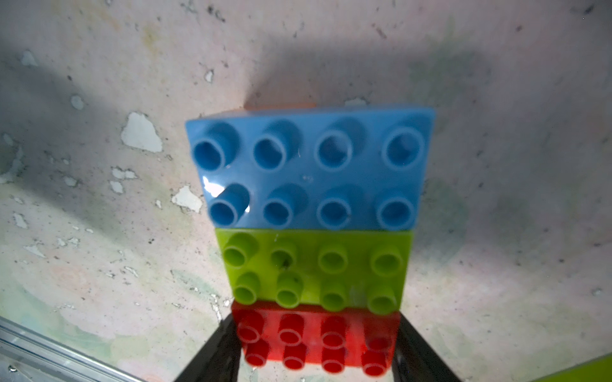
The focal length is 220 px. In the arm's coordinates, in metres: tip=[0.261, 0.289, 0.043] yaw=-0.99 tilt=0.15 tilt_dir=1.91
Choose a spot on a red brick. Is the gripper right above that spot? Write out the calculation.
Red brick: pixel (318, 341)
Going straight down, the gripper lands at: (310, 319)
Error right in the picture ≈ 0.004 m
Error up in the picture ≈ 0.003 m
Picture right, in the arm's axes = (cos(yaw), sin(yaw)) = (cos(-0.99), sin(-0.99)) = (0.549, -0.836)
Picture up, in the arm's axes = (-sin(yaw), cos(yaw)) = (0.836, 0.549)
Move = error right × picture right + error up × picture up = 0.004 × (0.549, -0.836) + 0.003 × (0.836, 0.549) = (0.005, -0.002) m
Target = tip + move = (0.261, 0.289) + (0.005, -0.002) = (0.266, 0.287) m
Length of the move = √(0.005² + (-0.002)²) = 0.005 m
Lined up (within 0.02 m)? 0.005 < 0.02, so yes
